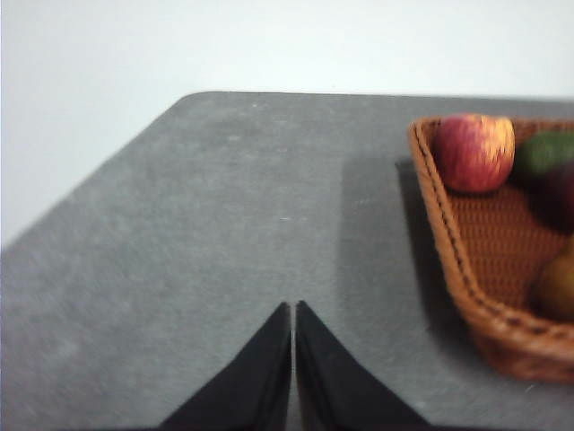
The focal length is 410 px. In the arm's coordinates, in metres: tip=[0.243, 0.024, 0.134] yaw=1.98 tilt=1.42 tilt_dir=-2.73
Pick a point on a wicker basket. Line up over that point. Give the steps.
Wicker basket: pixel (448, 241)
Going straight down, the gripper lands: below the image
Offset right in the image ≈ 0.092 m
Offset up in the image ≈ 0.115 m
Image right, in the arm's axes = (cos(yaw), sin(yaw)) = (cos(1.98), sin(1.98)) = (-0.398, 0.917)
Image up, in the arm's axes = (-sin(yaw), cos(yaw)) = (-0.917, -0.398)
Move = offset right * image right + offset up * image up = 0.092 * (-0.398, 0.917) + 0.115 * (-0.917, -0.398) = (-0.142, 0.039) m
New position = tip + move = (0.243, 0.024) + (-0.142, 0.039) = (0.101, 0.063) m
Length of the move = sqrt((-0.142)^2 + 0.039^2) = 0.147 m
Lined up to begin with (within 0.02 m)? 0.147 >= 0.02, so no
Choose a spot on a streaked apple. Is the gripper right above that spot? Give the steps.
Streaked apple: pixel (473, 150)
Going straight down, the gripper lands: below the image
Offset right in the image ≈ 0.154 m
Offset up in the image ≈ 0.244 m
Image right, in the arm's axes = (cos(yaw), sin(yaw)) = (cos(1.98), sin(1.98)) = (-0.398, 0.917)
Image up, in the arm's axes = (-sin(yaw), cos(yaw)) = (-0.917, -0.398)
Move = offset right * image right + offset up * image up = 0.154 * (-0.398, 0.917) + 0.244 * (-0.917, -0.398) = (-0.285, 0.044) m
New position = tip + move = (0.243, 0.024) + (-0.285, 0.044) = (-0.042, 0.068) m
Length of the move = sqrt((-0.285)^2 + 0.044^2) = 0.288 m
Lined up (within 0.02 m)? 0.288 >= 0.02, so no
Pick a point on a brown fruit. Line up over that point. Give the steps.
Brown fruit: pixel (557, 285)
Going straight down, the gripper lands: below the image
Offset right in the image ≈ 0.159 m
Offset up in the image ≈ 0.103 m
Image right, in the arm's axes = (cos(yaw), sin(yaw)) = (cos(1.98), sin(1.98)) = (-0.398, 0.917)
Image up, in the arm's axes = (-sin(yaw), cos(yaw)) = (-0.917, -0.398)
Move = offset right * image right + offset up * image up = 0.159 * (-0.398, 0.917) + 0.103 * (-0.917, -0.398) = (-0.158, 0.105) m
New position = tip + move = (0.243, 0.024) + (-0.158, 0.105) = (0.085, 0.129) m
Length of the move = sqrt((-0.158)^2 + 0.105^2) = 0.190 m
Lined up to begin with (within 0.02 m)? 0.190 >= 0.02, so no
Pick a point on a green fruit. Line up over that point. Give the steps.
Green fruit: pixel (548, 150)
Going straight down, the gripper lands: below the image
Offset right in the image ≈ 0.225 m
Offset up in the image ≈ 0.255 m
Image right, in the arm's axes = (cos(yaw), sin(yaw)) = (cos(1.98), sin(1.98)) = (-0.398, 0.917)
Image up, in the arm's axes = (-sin(yaw), cos(yaw)) = (-0.917, -0.398)
Move = offset right * image right + offset up * image up = 0.225 * (-0.398, 0.917) + 0.255 * (-0.917, -0.398) = (-0.323, 0.105) m
New position = tip + move = (0.243, 0.024) + (-0.323, 0.105) = (-0.080, 0.129) m
Length of the move = sqrt((-0.323)^2 + 0.105^2) = 0.340 m
Lined up to begin with (within 0.02 m)? 0.340 >= 0.02, so no
